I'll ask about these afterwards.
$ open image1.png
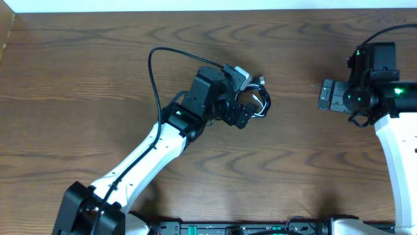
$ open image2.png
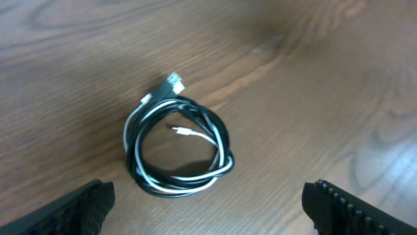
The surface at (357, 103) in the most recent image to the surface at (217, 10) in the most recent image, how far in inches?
Measured in 3D, the distance from the surface at (357, 103) in the most recent image to the surface at (217, 10) in the most recent image is 11.6 inches.
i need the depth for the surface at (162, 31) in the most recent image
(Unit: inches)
From the lens, the surface at (162, 31) in the most recent image is about 13.0 inches away.
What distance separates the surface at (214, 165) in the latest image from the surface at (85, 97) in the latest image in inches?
Going straight from the surface at (214, 165) in the latest image to the surface at (85, 97) in the latest image covers 7.2 inches.
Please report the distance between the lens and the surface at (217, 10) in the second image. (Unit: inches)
Measured from the camera, the surface at (217, 10) in the second image is 14.8 inches away.
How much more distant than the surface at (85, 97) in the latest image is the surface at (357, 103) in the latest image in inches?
Measured from the camera, the surface at (357, 103) in the latest image sits behind the surface at (85, 97) in the latest image by 4.0 inches.
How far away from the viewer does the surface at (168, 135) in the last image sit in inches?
The image puts the surface at (168, 135) in the last image at a depth of 10.6 inches.
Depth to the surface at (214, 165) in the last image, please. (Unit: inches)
The distance between the lens and the surface at (214, 165) in the last image is 10.1 inches.
